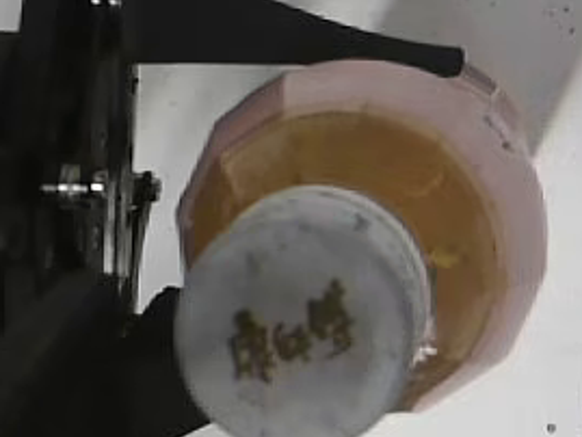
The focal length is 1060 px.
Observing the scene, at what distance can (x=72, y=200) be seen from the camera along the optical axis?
0.687ft

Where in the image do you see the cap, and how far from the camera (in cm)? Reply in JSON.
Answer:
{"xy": [306, 319], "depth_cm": 12.2}

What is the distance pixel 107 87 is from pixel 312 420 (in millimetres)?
115

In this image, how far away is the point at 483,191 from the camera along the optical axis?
0.522 feet

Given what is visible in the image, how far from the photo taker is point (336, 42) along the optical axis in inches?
8.78

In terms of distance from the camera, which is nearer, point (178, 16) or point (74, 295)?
point (74, 295)

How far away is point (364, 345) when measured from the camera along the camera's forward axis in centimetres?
12.2

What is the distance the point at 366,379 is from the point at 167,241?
0.805 ft

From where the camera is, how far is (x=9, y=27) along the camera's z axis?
1.182ft

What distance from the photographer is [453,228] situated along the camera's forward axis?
0.508 ft

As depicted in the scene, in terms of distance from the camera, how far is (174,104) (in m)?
0.352

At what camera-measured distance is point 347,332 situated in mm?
121

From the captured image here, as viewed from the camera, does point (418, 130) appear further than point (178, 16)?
No

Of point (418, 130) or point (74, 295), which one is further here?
point (418, 130)

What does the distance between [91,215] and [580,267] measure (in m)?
0.175

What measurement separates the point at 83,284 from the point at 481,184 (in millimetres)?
69

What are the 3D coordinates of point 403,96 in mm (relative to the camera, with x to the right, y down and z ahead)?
(18, -20, 169)

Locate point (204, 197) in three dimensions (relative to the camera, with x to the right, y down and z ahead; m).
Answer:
(-0.013, -0.003, 0.166)
